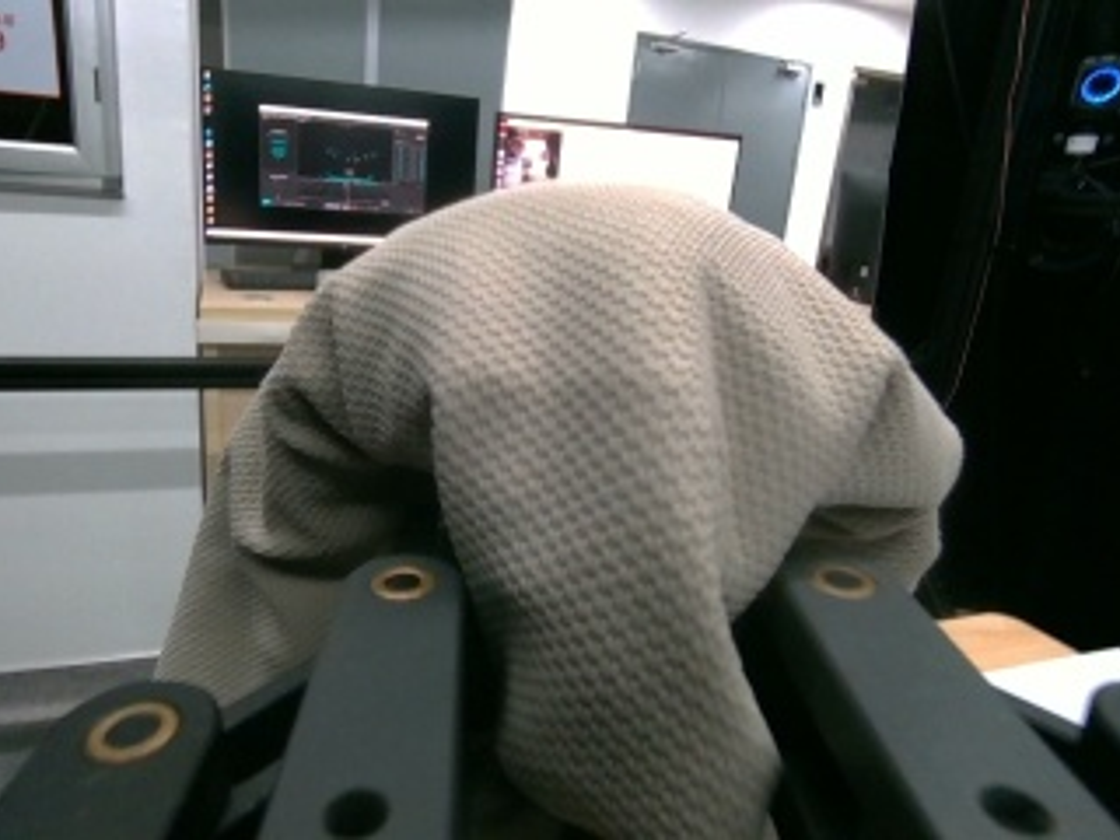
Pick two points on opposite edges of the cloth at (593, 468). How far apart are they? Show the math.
Actual span ≈ 5.8 cm
Endpoints: (497, 734), (690, 201)
Apparent span = sqrt((690 - 497)^2 + (734 - 201)^2) = 567 px
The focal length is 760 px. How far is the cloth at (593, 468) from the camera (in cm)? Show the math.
Depth = focal length * actual span / apparent span = 760 * 5.8 / 567 = 7.8 cm
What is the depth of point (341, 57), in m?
1.815
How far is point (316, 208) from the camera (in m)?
1.691
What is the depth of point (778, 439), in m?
0.074
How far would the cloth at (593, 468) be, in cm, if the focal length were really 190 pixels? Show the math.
Depth = focal length * actual span / apparent span = 190 * 5.8 / 567 = 1.9 cm
